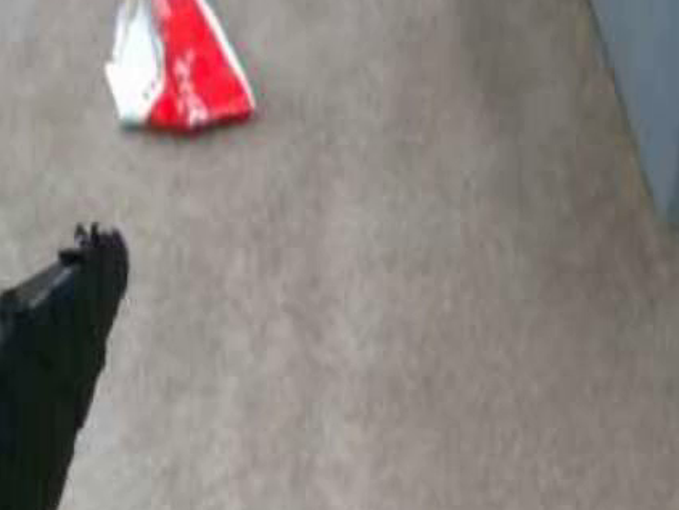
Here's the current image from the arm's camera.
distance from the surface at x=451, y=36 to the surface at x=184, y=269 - 27.5 centimeters
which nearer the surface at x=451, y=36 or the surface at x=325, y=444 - the surface at x=325, y=444
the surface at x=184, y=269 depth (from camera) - 56.3 centimeters
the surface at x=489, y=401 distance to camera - 46.9 centimeters
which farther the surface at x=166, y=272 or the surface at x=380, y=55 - the surface at x=380, y=55
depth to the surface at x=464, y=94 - 62.6 centimeters
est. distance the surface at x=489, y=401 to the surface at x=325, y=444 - 10.0 centimeters
